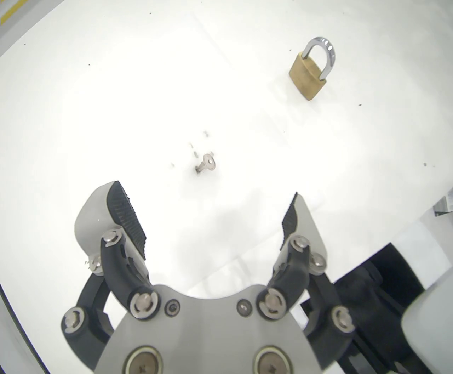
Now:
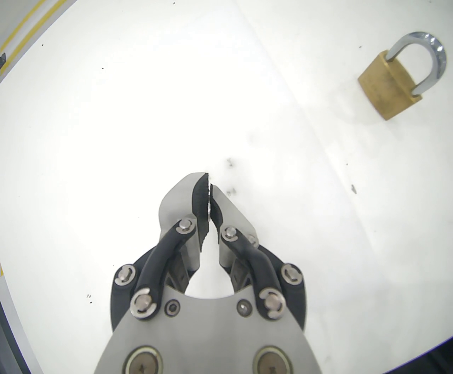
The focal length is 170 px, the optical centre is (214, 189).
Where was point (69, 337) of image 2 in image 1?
[65, 310]
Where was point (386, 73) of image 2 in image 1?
[303, 66]
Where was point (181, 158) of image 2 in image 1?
[163, 135]
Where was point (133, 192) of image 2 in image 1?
[123, 166]
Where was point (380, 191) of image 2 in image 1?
[308, 149]
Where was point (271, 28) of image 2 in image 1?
[226, 36]
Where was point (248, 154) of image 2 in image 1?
[215, 129]
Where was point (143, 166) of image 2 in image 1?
[131, 144]
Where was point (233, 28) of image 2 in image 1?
[197, 35]
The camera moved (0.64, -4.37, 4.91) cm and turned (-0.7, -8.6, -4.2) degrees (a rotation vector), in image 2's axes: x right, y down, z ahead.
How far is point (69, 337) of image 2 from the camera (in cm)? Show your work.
In image 1: (65, 310)
Lens distortion: too large to triangulate
Depth ≈ 20.0 cm
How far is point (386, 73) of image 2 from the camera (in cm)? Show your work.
In image 1: (303, 66)
Lens distortion: too large to triangulate
Depth ≈ 11.4 cm
